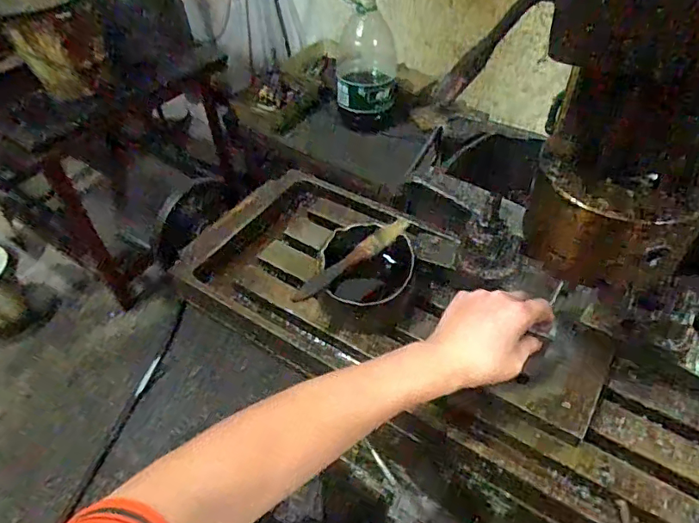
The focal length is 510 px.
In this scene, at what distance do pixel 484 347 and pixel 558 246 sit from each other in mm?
161

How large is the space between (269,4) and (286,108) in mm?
665

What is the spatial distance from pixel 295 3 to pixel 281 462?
86.75 inches

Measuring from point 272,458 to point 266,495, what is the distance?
0.078 feet

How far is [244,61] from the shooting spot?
214.1 centimetres

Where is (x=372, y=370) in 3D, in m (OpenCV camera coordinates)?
(0.017, 0.081, 0.381)

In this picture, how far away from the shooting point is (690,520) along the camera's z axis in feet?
1.329

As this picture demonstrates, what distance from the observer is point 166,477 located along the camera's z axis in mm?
272

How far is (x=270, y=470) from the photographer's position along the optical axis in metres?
0.304

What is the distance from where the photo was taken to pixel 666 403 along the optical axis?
46.6 centimetres

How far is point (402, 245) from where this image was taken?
55.5 centimetres

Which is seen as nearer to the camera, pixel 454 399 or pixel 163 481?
pixel 163 481

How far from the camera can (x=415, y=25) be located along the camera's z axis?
1.753m

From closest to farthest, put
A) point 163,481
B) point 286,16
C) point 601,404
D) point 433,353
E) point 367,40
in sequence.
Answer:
point 163,481, point 433,353, point 601,404, point 367,40, point 286,16

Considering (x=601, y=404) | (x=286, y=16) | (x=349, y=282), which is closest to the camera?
(x=601, y=404)

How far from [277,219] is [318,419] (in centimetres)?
40.1

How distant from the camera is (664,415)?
0.462m

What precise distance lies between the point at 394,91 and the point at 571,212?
45.91 inches

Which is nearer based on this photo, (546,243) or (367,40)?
(546,243)

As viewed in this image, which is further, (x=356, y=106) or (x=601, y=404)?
(x=356, y=106)

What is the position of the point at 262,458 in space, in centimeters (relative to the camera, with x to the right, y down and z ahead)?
(-5.1, 11.5, 30.0)

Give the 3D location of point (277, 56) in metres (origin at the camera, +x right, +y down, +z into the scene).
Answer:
(-0.307, -0.877, 2.186)

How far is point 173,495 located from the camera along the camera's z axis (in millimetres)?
269
